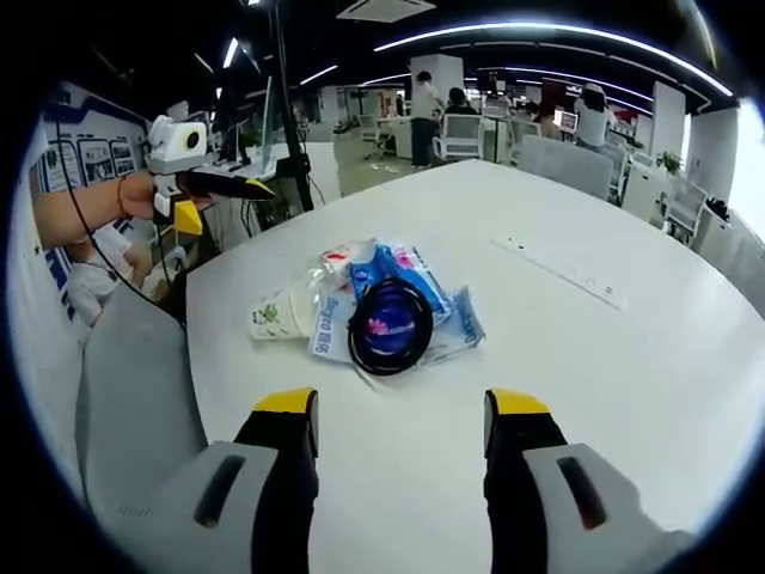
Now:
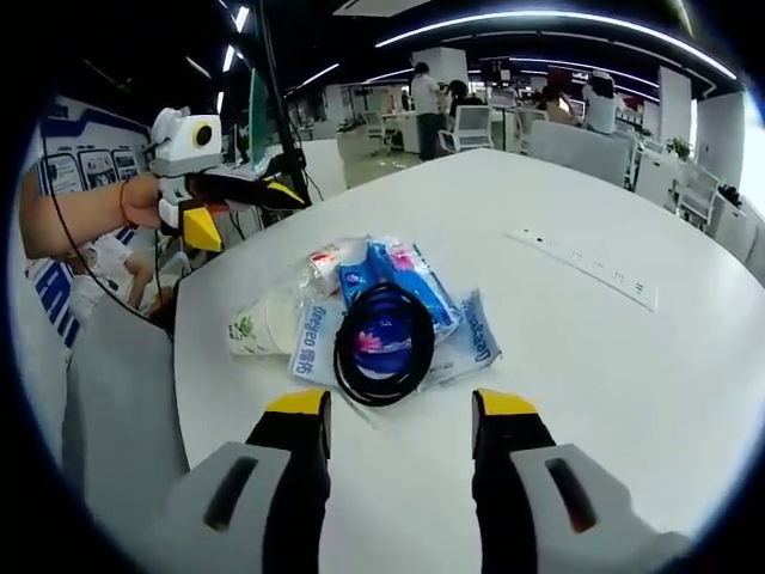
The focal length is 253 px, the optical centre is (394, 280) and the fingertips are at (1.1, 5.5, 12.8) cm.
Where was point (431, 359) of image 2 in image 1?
[429, 340]
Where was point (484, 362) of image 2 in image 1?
[472, 343]
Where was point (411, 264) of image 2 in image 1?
[411, 264]
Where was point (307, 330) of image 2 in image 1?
[323, 317]
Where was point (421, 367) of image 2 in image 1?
[420, 346]
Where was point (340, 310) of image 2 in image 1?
[350, 301]
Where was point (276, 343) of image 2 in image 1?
[298, 327]
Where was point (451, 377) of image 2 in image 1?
[444, 354]
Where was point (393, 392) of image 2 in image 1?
[398, 366]
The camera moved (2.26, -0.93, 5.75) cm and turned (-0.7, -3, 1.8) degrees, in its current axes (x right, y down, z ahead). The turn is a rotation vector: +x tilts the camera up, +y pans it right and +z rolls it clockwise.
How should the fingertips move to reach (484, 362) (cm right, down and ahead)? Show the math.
Match in image 1: (472, 343)
Lens distortion: too large to triangulate
Estimated depth ~ 20.8 cm
Right of the camera ~ 8.1 cm
Down from the camera ~ 7.4 cm
Offset = (right, down, depth) - fingertips = (8.1, 7.4, 20.8) - (1.1, 5.5, 12.8) = (7.0, 1.9, 8.0) cm
Between the fingers? no
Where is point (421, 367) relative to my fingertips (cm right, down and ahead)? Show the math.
Match in image 1: (420, 346)
Lens distortion: too large to triangulate
Estimated depth ~ 19.7 cm
Right of the camera ~ 2.2 cm
Down from the camera ~ 7.1 cm
Offset = (right, down, depth) - fingertips = (2.2, 7.1, 19.7) - (1.1, 5.5, 12.8) = (1.1, 1.6, 6.9) cm
Between the fingers? no
